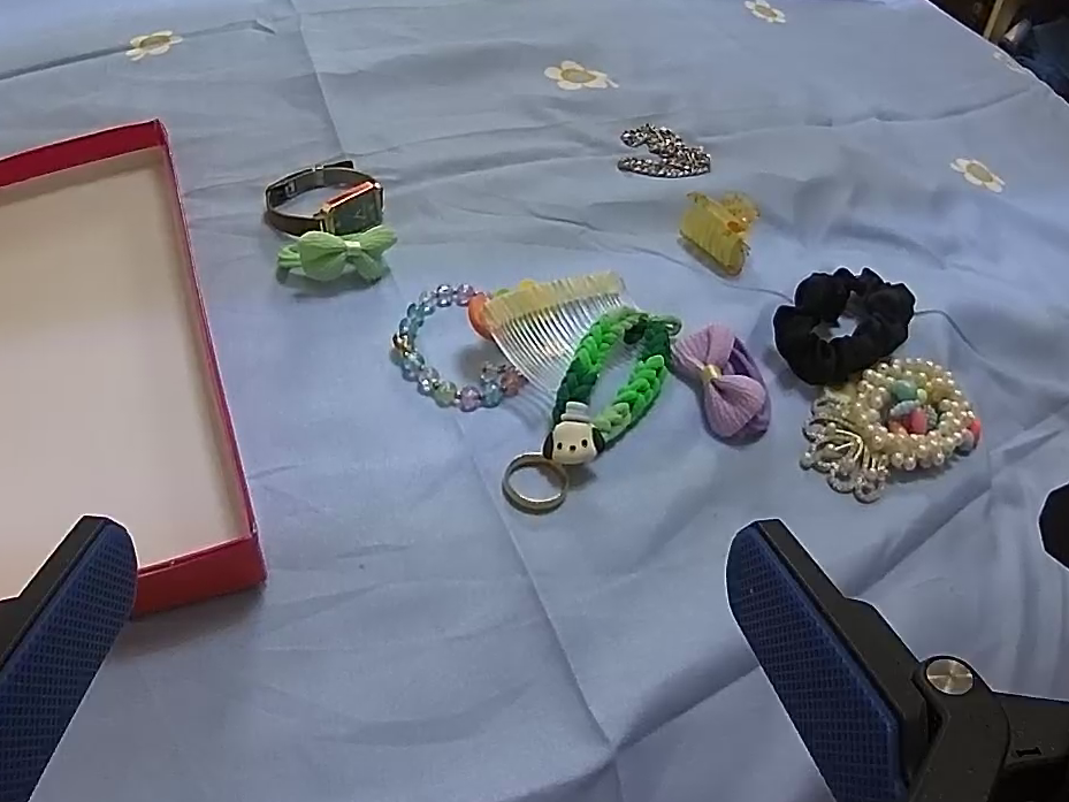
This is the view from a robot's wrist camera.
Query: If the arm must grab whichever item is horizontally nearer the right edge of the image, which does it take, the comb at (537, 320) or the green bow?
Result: the comb
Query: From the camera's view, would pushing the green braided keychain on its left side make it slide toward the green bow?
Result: no
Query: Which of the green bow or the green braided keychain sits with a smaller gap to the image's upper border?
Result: the green bow
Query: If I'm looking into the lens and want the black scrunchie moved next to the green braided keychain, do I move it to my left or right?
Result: right
